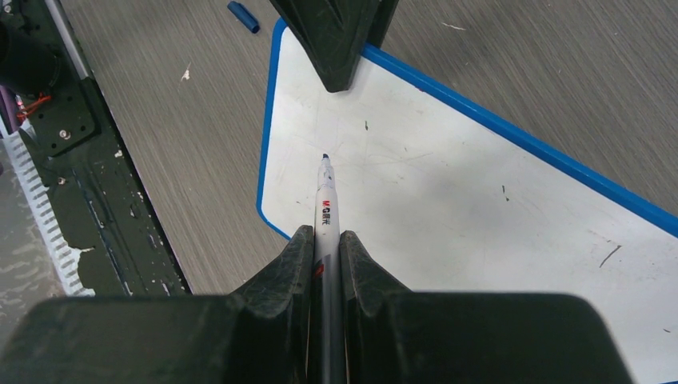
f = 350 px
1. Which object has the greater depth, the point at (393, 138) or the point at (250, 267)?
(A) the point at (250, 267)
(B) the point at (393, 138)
A
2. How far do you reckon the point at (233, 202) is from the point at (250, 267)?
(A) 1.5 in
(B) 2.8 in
B
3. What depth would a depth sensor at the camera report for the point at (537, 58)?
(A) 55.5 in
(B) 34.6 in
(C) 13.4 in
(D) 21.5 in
C
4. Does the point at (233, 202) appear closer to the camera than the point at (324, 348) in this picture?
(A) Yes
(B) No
B
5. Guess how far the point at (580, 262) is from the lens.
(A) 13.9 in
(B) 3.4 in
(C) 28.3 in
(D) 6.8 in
D
